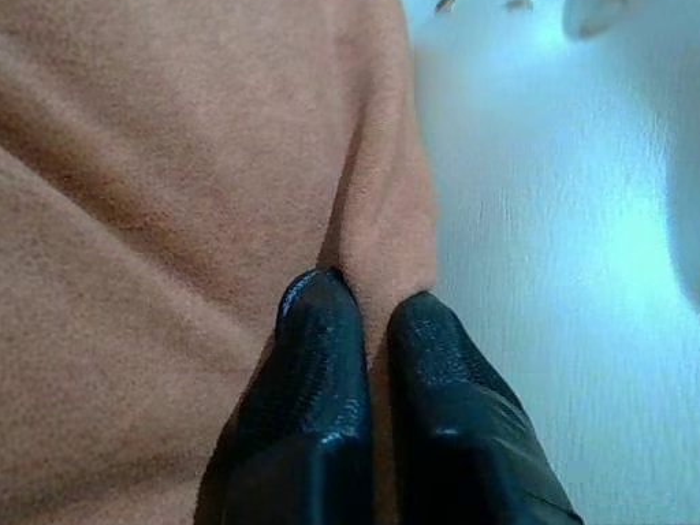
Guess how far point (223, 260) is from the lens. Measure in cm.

About 7.8 centimeters.

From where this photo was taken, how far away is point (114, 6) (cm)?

About 6.7 centimeters.

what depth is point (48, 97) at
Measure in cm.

About 6.0 centimeters.

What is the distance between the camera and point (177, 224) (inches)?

About 2.8 inches.

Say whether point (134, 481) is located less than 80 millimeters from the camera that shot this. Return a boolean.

True

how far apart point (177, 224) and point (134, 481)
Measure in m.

About 0.031 meters.

